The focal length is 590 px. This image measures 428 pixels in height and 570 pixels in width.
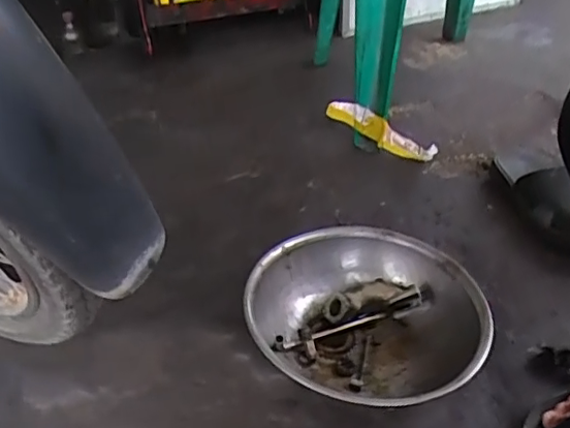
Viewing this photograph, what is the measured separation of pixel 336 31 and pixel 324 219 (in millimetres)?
598

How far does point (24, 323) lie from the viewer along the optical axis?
2.081 ft

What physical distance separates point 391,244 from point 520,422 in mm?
248

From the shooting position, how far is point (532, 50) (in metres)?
1.400

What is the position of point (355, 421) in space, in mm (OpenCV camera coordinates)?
(75, 220, 624)

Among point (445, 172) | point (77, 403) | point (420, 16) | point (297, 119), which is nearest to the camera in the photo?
point (77, 403)

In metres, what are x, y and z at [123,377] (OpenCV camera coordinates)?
(-0.184, 0.186, 0.669)

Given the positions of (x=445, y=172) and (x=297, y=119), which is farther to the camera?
(x=297, y=119)

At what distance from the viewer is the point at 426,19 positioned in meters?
1.573

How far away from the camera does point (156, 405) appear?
64.5 centimetres

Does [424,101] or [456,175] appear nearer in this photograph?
[456,175]

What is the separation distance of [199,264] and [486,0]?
1.153 metres

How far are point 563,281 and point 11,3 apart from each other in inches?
27.65

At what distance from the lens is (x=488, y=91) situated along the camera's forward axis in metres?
1.241

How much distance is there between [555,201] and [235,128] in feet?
1.844

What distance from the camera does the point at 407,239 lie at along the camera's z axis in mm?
737

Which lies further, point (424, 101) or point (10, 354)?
point (424, 101)

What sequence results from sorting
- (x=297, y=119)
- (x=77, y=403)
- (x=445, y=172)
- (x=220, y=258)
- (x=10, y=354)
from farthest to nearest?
1. (x=297, y=119)
2. (x=445, y=172)
3. (x=220, y=258)
4. (x=10, y=354)
5. (x=77, y=403)

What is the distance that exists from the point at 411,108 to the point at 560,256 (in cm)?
49.4

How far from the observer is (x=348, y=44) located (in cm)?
147.9

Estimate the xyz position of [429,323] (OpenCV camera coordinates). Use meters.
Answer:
(0.175, 0.132, 0.713)

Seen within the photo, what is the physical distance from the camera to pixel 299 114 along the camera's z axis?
120.6 centimetres

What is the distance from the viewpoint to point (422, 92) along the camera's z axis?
1.214 meters
